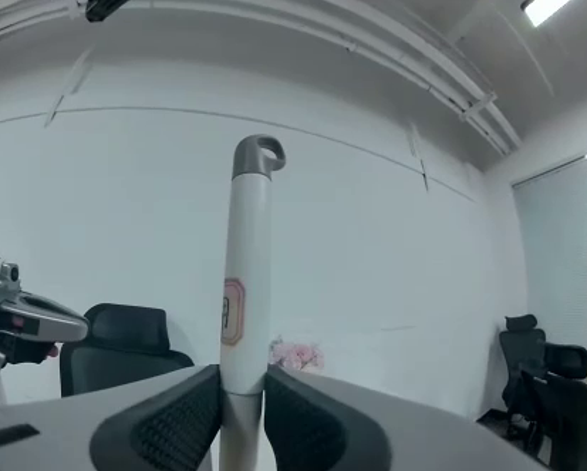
[request] Which has more distance from the camera: the spot at (262, 323) or the spot at (361, 101)?
[reply] The spot at (361, 101) is the more distant one.
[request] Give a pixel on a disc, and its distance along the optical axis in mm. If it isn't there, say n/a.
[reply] n/a
[request] Has the handle @ (248, 276) got more than 200 millimeters of space between it and the camera? If it isn't there, say n/a.
[reply] No.
